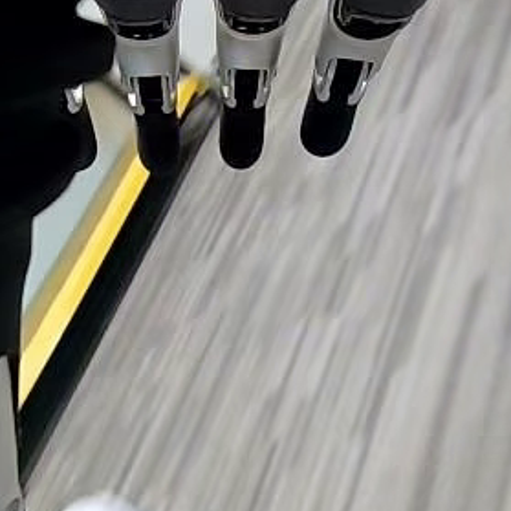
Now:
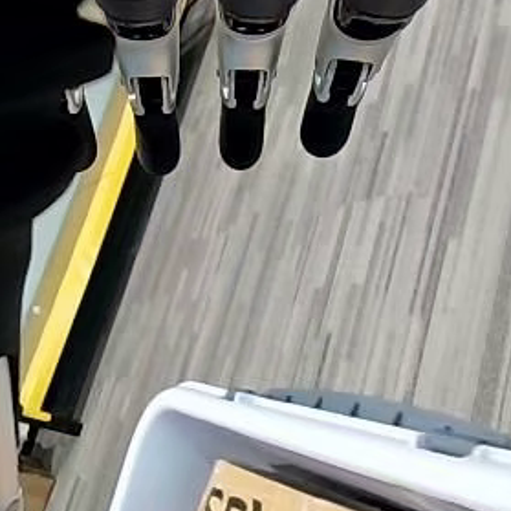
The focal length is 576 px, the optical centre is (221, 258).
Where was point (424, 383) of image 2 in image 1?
[357, 510]
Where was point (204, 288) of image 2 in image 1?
[164, 375]
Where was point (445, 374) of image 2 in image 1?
[378, 505]
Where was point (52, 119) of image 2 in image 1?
on the gripper
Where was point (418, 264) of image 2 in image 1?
[365, 389]
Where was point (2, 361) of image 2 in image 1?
on the gripper
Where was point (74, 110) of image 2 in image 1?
on the gripper
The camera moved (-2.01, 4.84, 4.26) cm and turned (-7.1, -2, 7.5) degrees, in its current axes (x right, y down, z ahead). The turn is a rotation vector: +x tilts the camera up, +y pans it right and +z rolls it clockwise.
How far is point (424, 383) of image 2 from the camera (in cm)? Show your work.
Same point in image 1: (357, 510)
Lens distortion: small
Corrected for the turn = (357, 510) rotated by (7.1, 2, -7.5) degrees = (398, 411)
Disparity in y = 411 - 383 = 28 px
Pixels from centre = 411 - 258 = 153 px
Depth = (focal length × move down - pixels from centre × move ahead) / disparity = (576 × 4.84 - 153 × 4.26) / 28 = (2787.84 - 651.78) / 28 = 2136.06 / 28 = 76.3 cm
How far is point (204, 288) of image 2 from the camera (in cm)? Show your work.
Same point in image 1: (164, 375)
Lens distortion: small
Corrected for the turn = (164, 375) rotated by (7.1, 2, -7.5) degrees = (196, 307)
Disparity in y = 307 - 288 = 19 px
Pixels from centre = 307 - 258 = 49 px
Depth = (focal length × move down - pixels from centre × move ahead) / disparity = (576 × 4.84 - 49 × 4.26) / 19 = (2787.84 - 208.74) / 19 = 2579.1 / 19 = 135.7 cm
